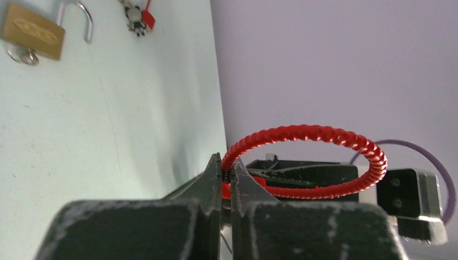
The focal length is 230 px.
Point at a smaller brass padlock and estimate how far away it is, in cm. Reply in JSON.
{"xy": [31, 31], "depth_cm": 31.2}
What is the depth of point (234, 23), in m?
0.79
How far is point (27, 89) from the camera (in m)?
0.32
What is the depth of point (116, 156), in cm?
44.5
